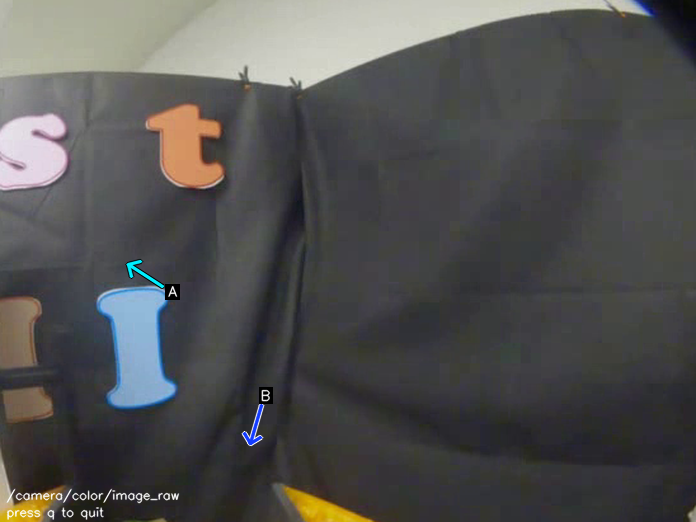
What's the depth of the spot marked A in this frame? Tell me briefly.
The spot marked A has a depth from the camera of 0.793 metres.
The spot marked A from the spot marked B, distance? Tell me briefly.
Going straight from the spot marked A to the spot marked B covers 0.573 metres.
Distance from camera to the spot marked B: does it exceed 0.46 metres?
yep
